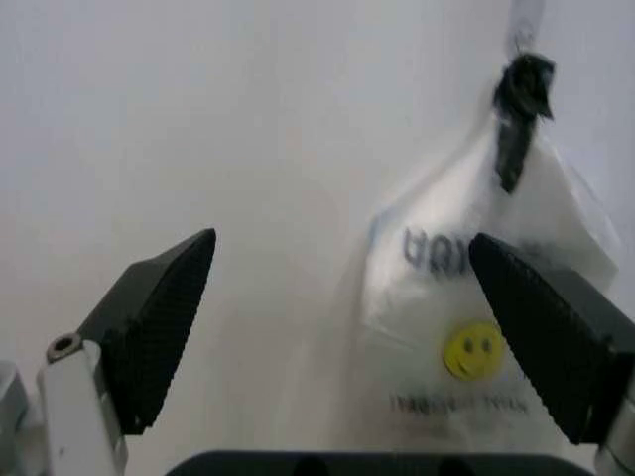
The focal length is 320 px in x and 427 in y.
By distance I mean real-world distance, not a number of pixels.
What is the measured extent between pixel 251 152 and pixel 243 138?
0.014 meters

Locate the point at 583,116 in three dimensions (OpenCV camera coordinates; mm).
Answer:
(349, -123, 416)

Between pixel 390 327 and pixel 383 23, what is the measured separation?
0.257 meters

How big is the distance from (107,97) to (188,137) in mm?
83

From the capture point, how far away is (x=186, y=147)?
0.349m

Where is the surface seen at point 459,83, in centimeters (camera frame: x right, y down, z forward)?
(17.1, -14.1, 38.1)

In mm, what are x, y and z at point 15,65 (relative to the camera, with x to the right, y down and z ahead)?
(-292, -129, 311)

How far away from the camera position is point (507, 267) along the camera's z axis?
0.323 feet

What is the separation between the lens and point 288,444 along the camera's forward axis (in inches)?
17.72

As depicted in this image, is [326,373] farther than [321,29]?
Yes

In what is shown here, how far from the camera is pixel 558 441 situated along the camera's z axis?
50.4 centimetres

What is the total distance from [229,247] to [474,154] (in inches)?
11.82

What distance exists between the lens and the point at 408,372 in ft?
1.256

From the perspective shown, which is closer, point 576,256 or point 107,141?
point 107,141

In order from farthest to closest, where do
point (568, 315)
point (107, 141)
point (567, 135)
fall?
point (567, 135) > point (107, 141) > point (568, 315)

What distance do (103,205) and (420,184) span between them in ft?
1.189

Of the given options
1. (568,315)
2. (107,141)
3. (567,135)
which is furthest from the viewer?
(567,135)

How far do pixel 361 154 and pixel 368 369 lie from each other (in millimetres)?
190

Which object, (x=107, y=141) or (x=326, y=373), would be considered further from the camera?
(x=326, y=373)

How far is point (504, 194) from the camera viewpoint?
38.8 centimetres

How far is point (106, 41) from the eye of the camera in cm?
31.8

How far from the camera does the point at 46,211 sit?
0.342 metres

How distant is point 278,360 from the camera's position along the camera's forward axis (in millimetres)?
419
